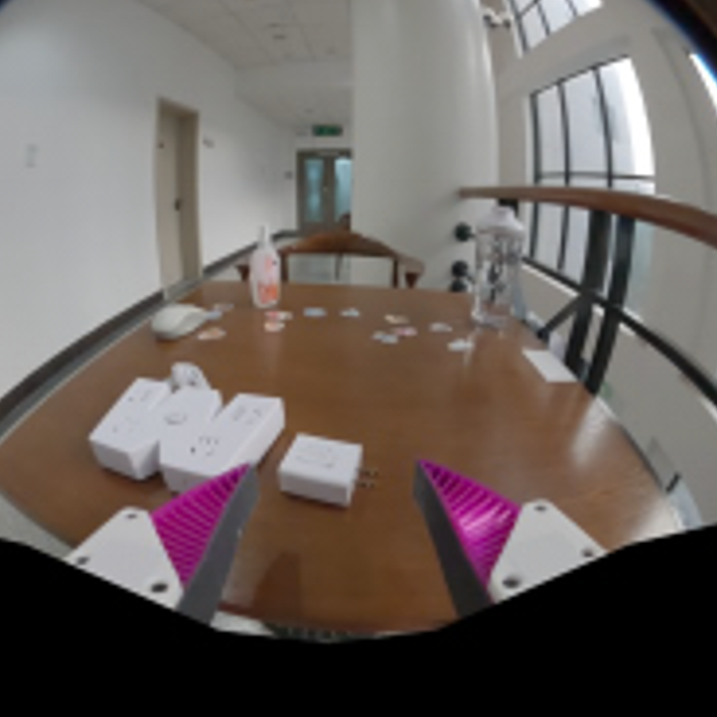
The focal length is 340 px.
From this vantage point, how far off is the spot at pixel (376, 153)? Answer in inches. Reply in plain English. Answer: From the lens, the spot at pixel (376, 153) is about 60.2 in away.
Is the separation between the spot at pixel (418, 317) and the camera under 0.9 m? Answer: Yes
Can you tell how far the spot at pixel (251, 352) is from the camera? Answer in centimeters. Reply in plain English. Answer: The z-distance from the camera to the spot at pixel (251, 352) is 44.8 cm.
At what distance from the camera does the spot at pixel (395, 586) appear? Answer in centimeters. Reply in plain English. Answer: In this image, the depth of the spot at pixel (395, 586) is roughly 17.3 cm.
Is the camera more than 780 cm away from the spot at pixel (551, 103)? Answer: No
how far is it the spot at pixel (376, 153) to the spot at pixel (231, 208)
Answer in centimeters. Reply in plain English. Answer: Taking depth into account, the spot at pixel (376, 153) and the spot at pixel (231, 208) are 354.3 cm apart.
